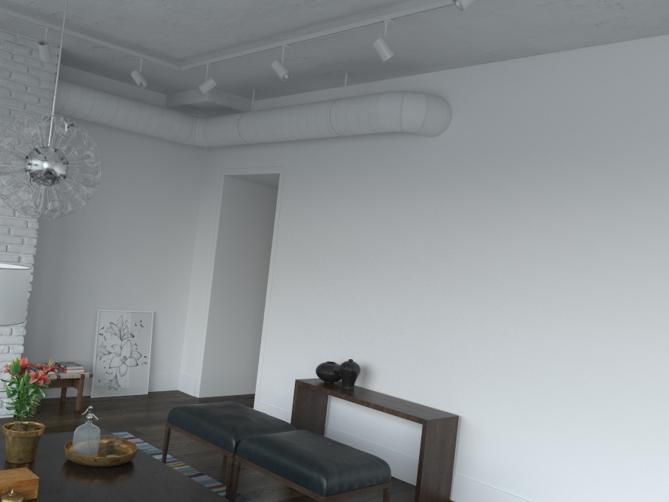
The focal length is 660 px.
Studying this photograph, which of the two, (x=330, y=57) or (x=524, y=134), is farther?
(x=330, y=57)

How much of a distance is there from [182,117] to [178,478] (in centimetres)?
424

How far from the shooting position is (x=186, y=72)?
614 centimetres

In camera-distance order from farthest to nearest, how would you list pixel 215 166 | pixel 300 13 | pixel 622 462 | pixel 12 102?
pixel 215 166 → pixel 12 102 → pixel 300 13 → pixel 622 462

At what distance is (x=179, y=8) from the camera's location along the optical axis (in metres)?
4.49

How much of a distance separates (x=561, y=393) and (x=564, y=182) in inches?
54.7

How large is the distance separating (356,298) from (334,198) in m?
0.95

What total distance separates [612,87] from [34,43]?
455 cm

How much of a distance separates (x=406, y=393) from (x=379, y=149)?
6.68 feet

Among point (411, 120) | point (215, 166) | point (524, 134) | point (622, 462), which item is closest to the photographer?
point (622, 462)

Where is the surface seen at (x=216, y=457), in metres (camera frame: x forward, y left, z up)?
(5.19, 0.92, -1.62)

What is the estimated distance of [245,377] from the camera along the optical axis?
7622mm

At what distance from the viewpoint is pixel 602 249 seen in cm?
425

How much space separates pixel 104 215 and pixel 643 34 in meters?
5.06

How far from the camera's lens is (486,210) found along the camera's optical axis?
4.87m

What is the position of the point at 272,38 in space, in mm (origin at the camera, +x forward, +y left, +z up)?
(4916, 460, 1580)

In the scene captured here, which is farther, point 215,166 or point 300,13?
point 215,166

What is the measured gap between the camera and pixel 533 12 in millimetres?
3963

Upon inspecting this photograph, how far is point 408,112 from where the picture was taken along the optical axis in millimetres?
5026

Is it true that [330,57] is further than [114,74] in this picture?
No

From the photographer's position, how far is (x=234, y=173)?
23.3 feet

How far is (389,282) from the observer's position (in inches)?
215

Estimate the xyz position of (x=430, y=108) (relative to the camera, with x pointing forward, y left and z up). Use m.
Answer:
(5.04, -0.73, 1.08)
